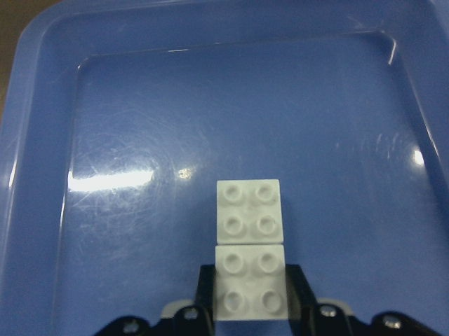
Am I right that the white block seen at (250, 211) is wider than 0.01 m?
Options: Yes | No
Yes

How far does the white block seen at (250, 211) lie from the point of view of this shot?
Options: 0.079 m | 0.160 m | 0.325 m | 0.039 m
0.160 m

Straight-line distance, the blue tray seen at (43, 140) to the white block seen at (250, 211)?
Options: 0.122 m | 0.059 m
0.122 m

